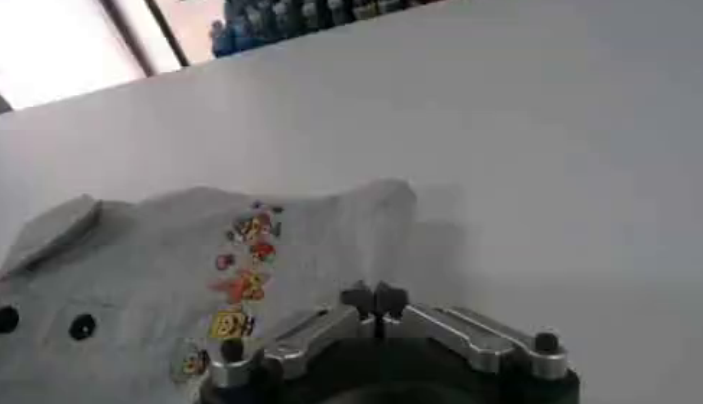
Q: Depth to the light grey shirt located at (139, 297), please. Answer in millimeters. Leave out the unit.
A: 277
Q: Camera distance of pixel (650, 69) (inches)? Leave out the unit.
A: 12
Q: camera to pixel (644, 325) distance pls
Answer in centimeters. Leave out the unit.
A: 20
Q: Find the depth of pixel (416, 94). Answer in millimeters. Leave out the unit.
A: 380
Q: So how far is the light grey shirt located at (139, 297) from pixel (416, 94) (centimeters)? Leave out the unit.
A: 25
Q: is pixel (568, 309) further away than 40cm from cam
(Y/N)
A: N.
